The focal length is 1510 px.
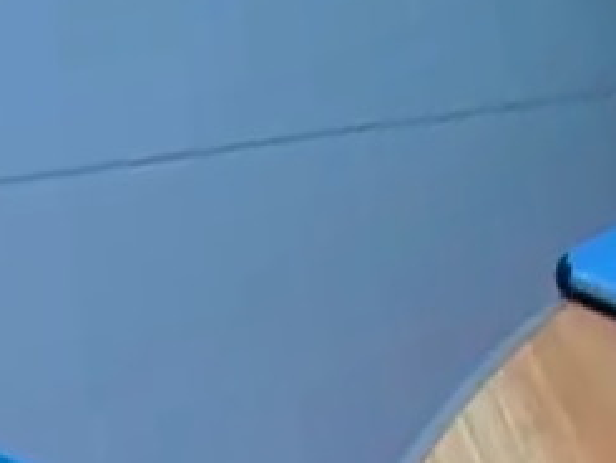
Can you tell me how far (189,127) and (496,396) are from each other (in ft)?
1.61

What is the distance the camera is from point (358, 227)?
1125 millimetres

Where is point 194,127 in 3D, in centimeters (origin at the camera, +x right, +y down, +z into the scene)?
(-7.1, -6.5, 95.2)

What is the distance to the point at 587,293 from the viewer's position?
54.8 centimetres

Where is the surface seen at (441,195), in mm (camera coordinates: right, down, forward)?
(102, -27, 1156)

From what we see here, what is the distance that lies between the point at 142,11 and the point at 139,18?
0.064 feet

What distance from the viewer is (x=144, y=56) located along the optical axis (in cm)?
87.7

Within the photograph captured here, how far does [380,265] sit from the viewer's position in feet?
3.79

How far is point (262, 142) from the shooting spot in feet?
3.30

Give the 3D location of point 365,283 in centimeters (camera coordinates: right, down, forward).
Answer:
(4.4, 3.9, 114.9)

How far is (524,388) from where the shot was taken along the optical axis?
495mm

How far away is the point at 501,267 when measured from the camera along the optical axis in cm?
122.7

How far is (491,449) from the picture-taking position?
0.47m

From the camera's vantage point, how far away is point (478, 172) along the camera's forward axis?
1167mm
